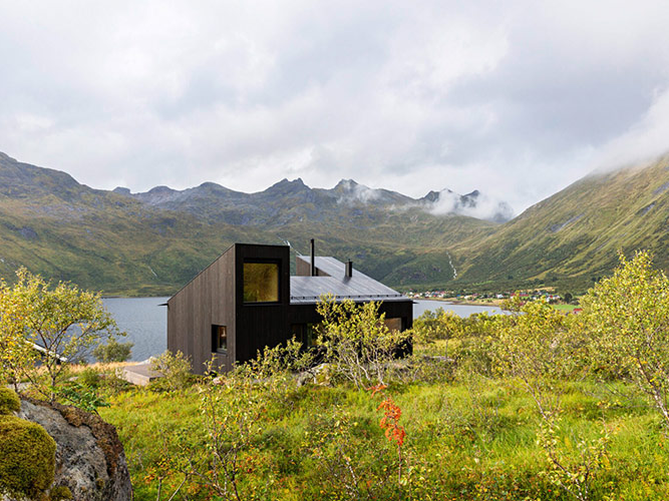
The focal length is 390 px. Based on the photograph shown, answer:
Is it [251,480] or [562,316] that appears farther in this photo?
[562,316]

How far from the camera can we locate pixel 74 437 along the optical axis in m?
5.80

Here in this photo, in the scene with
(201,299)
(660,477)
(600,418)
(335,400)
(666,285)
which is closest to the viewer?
(660,477)

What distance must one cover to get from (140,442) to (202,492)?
4.51 meters

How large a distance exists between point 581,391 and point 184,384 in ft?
64.0

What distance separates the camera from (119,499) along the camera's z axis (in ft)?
19.3

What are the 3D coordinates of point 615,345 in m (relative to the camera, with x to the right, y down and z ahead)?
(6.28, 2.13, 8.34)

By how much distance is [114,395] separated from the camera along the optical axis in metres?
20.9

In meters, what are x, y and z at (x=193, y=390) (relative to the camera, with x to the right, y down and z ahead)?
(-7.11, 7.13, 20.17)

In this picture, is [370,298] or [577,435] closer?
[577,435]

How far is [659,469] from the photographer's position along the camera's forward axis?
7.43 metres

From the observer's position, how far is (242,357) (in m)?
23.9

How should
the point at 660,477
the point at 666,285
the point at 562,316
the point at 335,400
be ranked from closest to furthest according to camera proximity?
1. the point at 660,477
2. the point at 666,285
3. the point at 562,316
4. the point at 335,400

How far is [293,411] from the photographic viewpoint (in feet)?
50.1

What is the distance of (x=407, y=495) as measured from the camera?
783cm

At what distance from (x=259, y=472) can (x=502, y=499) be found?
218 inches

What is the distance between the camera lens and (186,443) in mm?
11134

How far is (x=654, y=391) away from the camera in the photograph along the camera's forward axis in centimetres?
787

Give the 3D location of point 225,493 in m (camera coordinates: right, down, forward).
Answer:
(-1.78, 4.02, 6.53)

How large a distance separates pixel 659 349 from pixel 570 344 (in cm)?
877

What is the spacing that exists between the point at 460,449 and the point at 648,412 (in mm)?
5997

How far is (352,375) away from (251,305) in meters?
8.31

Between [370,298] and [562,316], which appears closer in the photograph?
[562,316]
